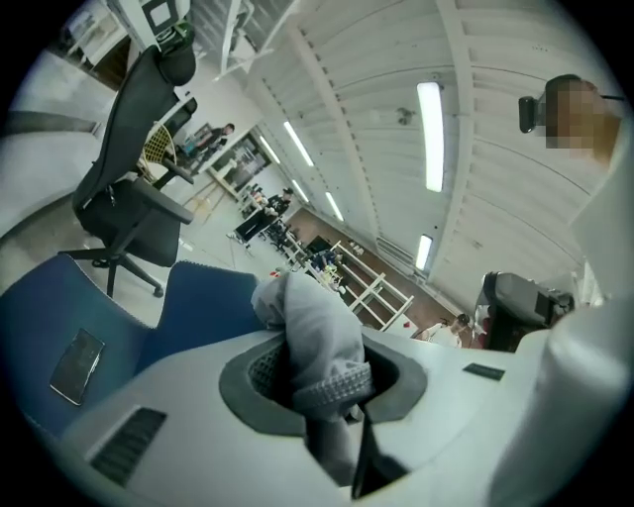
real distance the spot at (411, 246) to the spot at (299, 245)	3.12 m
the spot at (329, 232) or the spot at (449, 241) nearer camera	the spot at (449, 241)
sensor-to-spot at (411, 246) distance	3.44 m
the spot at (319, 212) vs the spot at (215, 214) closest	the spot at (215, 214)
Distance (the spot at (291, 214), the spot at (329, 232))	1.35 m
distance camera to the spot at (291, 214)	4.72 m
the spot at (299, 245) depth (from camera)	4.51 m
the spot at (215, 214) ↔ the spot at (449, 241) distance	4.45 m
